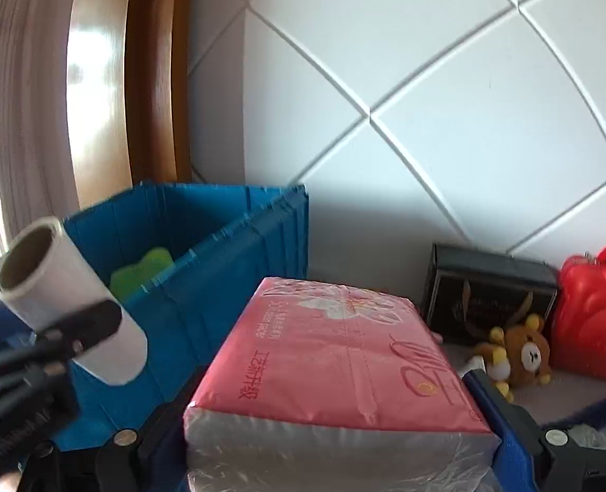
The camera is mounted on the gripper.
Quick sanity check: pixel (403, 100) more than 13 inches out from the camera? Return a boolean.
true
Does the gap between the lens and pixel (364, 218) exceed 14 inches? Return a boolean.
true
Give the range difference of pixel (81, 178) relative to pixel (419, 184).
5.8 inches
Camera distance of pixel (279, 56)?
25.3 inches
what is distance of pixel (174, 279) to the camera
11.5 inches
